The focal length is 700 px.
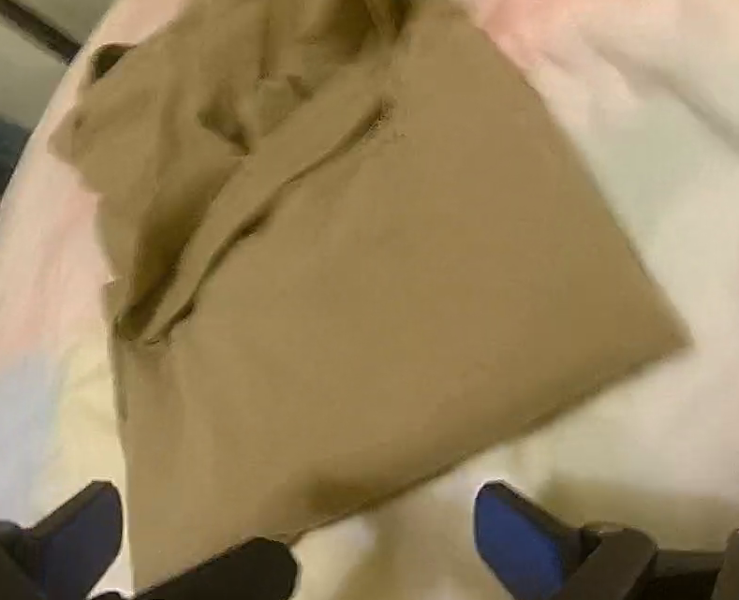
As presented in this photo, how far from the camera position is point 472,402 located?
196 mm

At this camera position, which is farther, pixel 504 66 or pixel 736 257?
pixel 504 66

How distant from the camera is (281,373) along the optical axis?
0.812 feet

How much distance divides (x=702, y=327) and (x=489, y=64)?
12.0 centimetres

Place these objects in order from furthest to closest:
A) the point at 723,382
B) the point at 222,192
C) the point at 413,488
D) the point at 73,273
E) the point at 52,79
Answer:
the point at 52,79
the point at 73,273
the point at 222,192
the point at 413,488
the point at 723,382

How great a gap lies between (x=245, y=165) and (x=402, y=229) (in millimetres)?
109

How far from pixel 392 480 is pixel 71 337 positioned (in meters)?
0.30

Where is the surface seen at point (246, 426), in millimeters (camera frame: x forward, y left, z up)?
(249, 44, -46)

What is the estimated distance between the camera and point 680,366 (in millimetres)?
162

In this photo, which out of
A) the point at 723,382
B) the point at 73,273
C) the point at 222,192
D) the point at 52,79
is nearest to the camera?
the point at 723,382

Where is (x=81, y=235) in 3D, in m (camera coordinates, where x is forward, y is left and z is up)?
(0.478, 0.209, 0.049)

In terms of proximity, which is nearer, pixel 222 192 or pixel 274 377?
pixel 274 377

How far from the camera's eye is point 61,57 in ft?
4.03

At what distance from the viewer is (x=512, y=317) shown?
19.6cm

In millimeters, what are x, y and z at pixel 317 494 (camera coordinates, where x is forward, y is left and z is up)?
(217, 16, -62)

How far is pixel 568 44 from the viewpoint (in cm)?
21.4

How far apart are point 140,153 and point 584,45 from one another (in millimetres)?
249

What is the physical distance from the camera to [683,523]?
0.15 meters

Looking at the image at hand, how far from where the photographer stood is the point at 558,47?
8.55 inches

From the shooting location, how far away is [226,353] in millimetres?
273

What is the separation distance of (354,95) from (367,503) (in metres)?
0.16

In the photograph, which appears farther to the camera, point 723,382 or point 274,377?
point 274,377

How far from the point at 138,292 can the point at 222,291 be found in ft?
0.20
